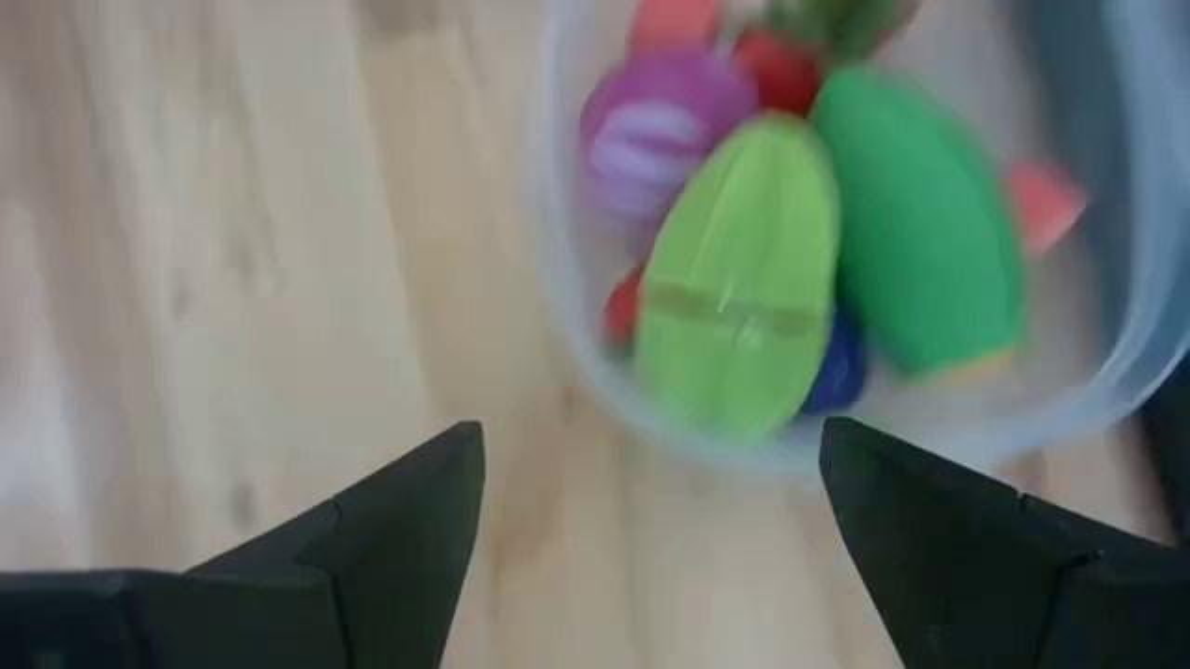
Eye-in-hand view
est. length of the light green toy fruit at <737, 294>:
76 mm.
